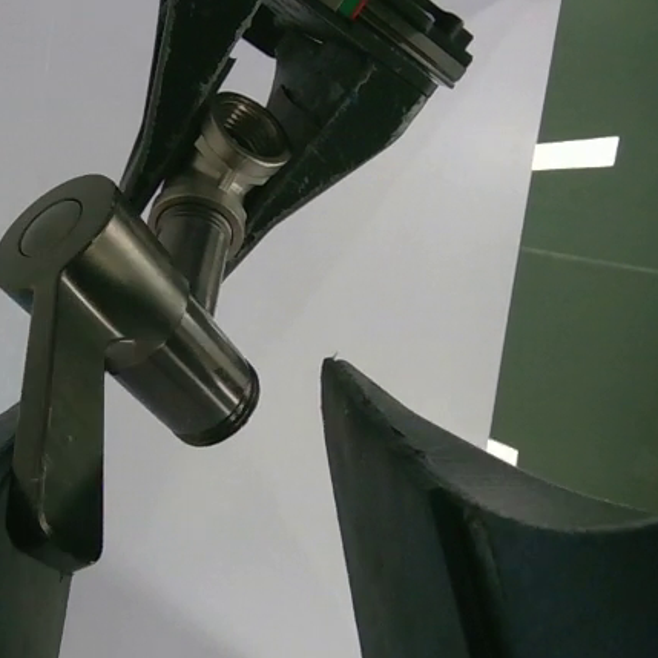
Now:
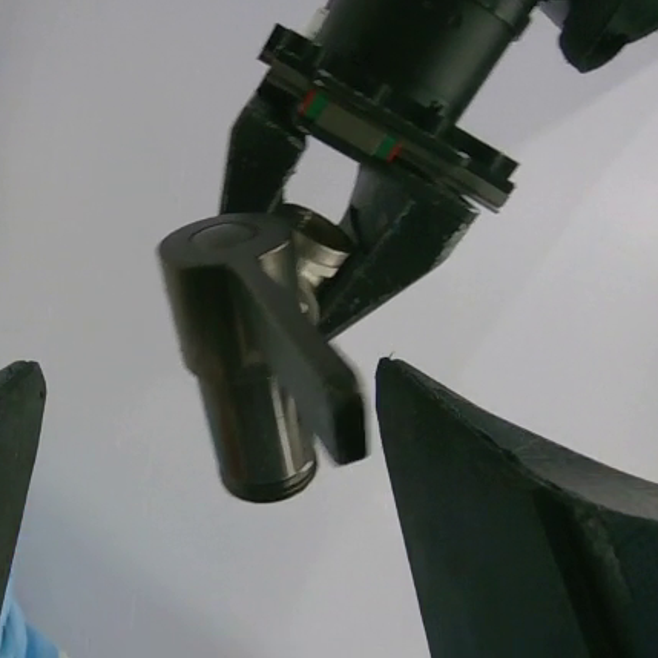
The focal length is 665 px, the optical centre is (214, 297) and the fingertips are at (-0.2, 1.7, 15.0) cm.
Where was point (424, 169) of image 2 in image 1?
[384, 33]
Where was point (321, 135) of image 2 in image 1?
out of view
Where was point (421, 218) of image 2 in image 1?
[381, 87]
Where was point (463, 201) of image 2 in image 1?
[424, 71]
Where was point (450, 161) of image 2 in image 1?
[413, 24]
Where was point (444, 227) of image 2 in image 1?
[404, 98]
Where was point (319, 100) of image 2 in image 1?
out of view
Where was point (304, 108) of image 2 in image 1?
out of view
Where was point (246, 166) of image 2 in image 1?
[194, 13]
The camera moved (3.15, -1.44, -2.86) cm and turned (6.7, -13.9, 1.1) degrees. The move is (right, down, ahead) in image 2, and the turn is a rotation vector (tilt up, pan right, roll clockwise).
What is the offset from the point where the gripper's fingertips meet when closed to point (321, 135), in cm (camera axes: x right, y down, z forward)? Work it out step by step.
Same point in image 1: out of view, so can't triangulate
Depth ≈ 18.9 cm
Right of the camera = (x - centre x) · depth / focal length = (321 - 214) · 18.9 / 665 = 3.0 cm
Down from the camera = (y - centre y) · depth / focal length = (135 - 297) · 18.9 / 665 = -4.6 cm
From the fingertips = (right, down, depth) - fingertips = (3.0, -4.6, 18.9) - (-0.2, 1.7, 15.0) = (3.2, -6.3, 3.9) cm
Between the fingers? no
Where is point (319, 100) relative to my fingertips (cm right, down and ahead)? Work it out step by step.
Same point in image 1: out of view, so can't triangulate
Depth ≈ 18.6 cm
Right of the camera = (x - centre x) · depth / focal length = (319 - 214) · 18.6 / 665 = 2.9 cm
Down from the camera = (y - centre y) · depth / focal length = (100 - 297) · 18.6 / 665 = -5.5 cm
From the fingertips = (right, down, depth) - fingertips = (2.9, -5.5, 18.6) - (-0.2, 1.7, 15.0) = (3.1, -7.2, 3.6) cm
Between the fingers? no
